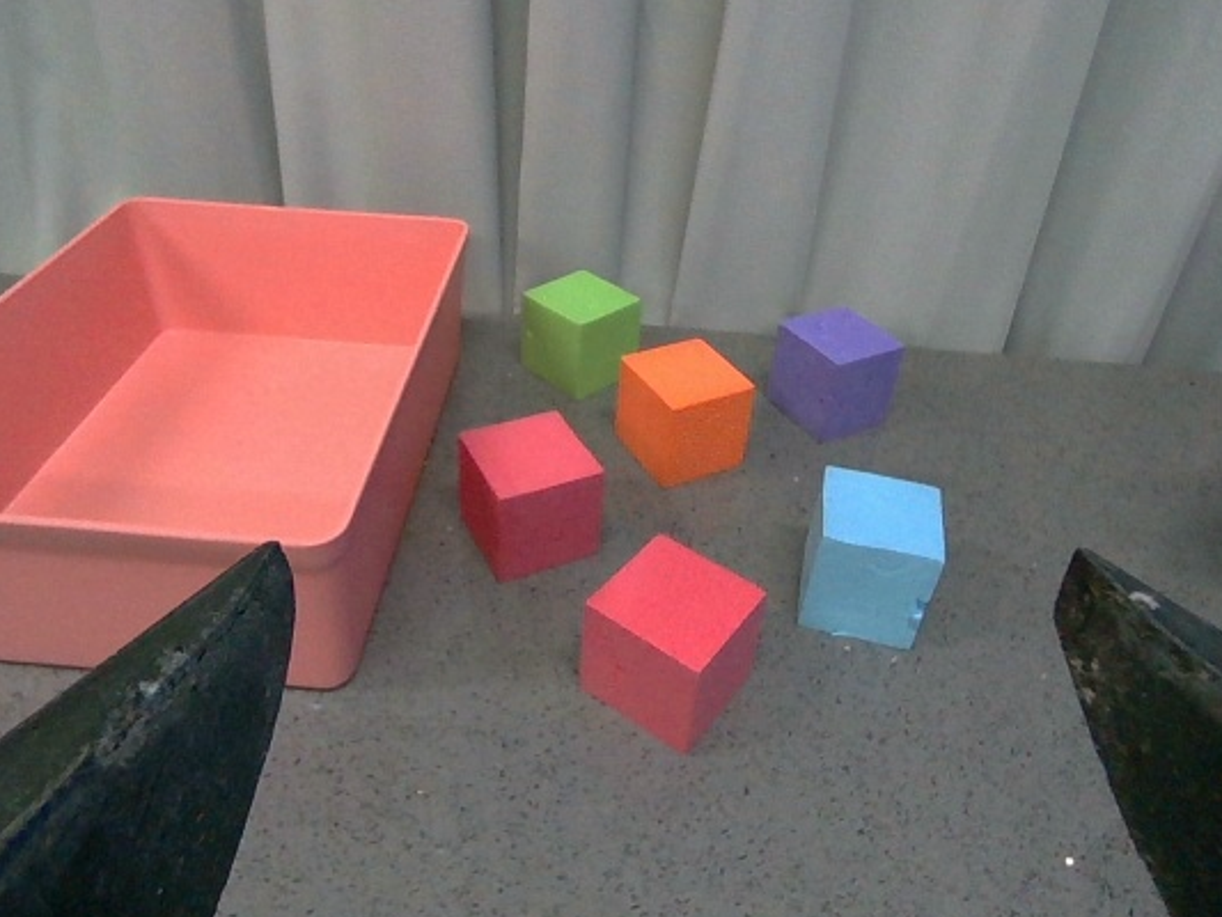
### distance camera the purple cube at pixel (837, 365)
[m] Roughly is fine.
around 0.58m

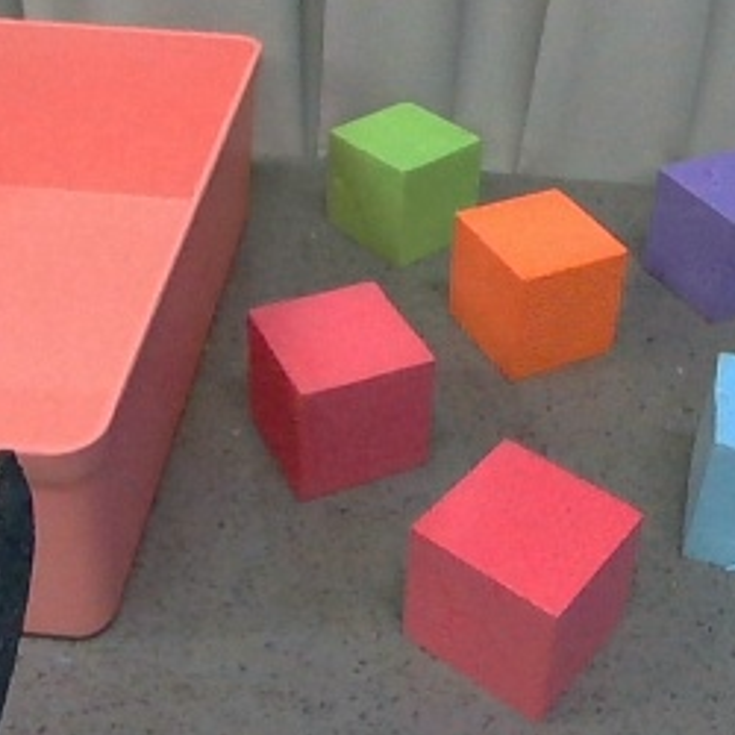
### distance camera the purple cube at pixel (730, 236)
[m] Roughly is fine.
around 0.58m

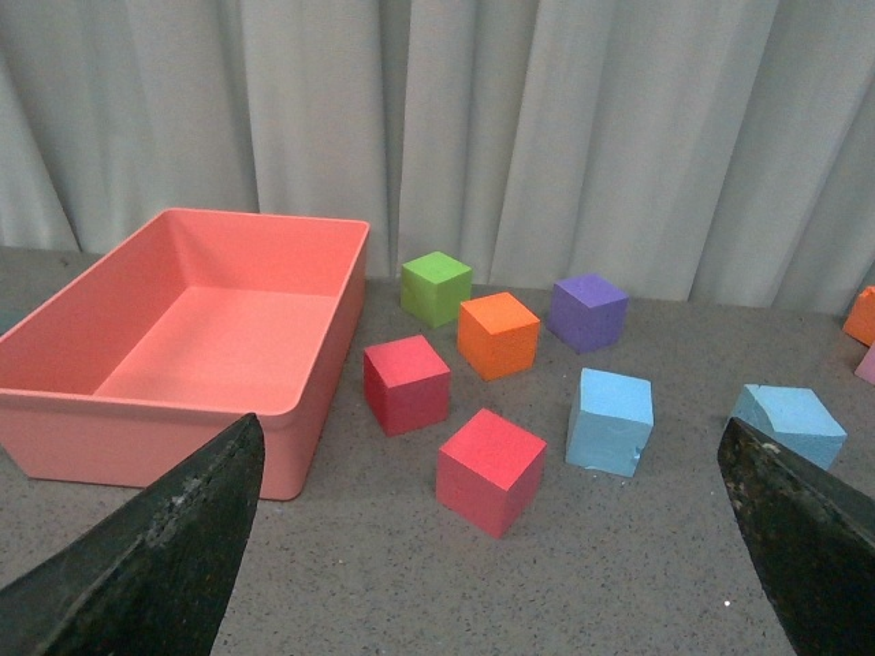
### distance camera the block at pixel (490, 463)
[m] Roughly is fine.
around 0.39m

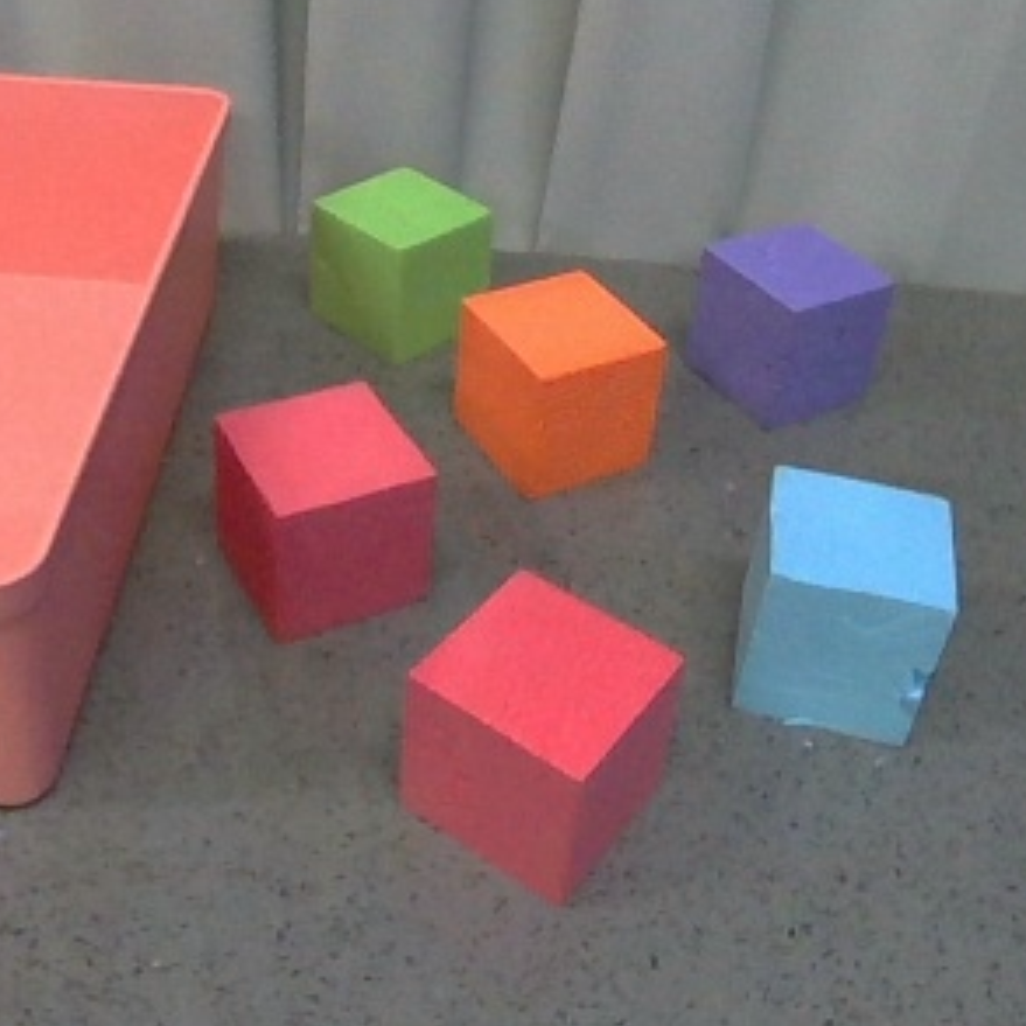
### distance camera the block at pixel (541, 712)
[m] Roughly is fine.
around 0.39m

